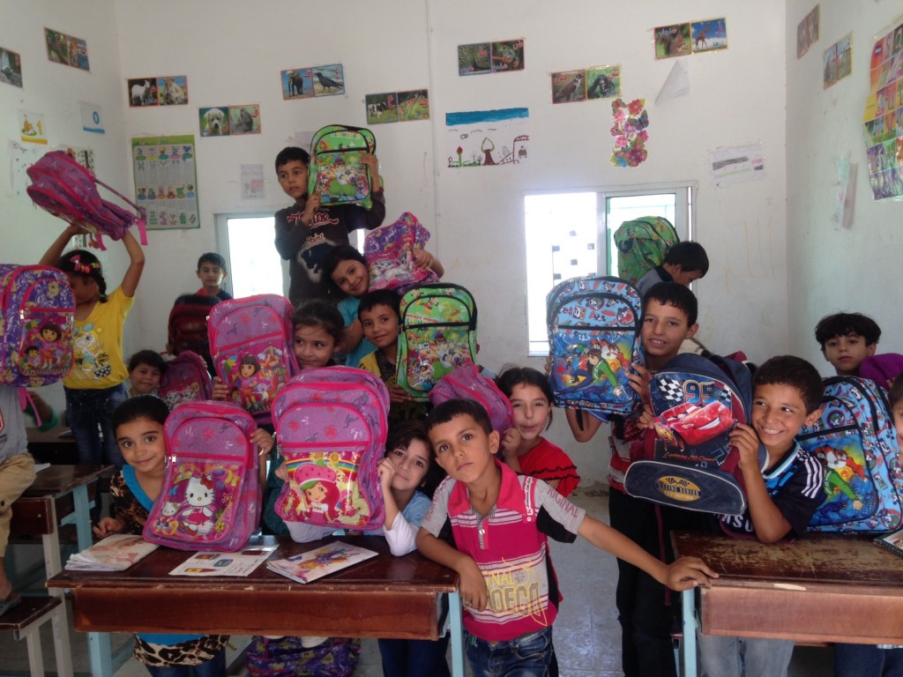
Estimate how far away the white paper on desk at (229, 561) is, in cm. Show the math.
Edges: (173, 569), (267, 559)
Actual size ≈ 27.3 cm
Size in the image = √((267 - 173)² + (569 - 559)²) = 95 px
Focal length ≈ 670 px
Distance = focal length × actual size / size in the image = 670 × 27.3 / 95 = 192.5 cm
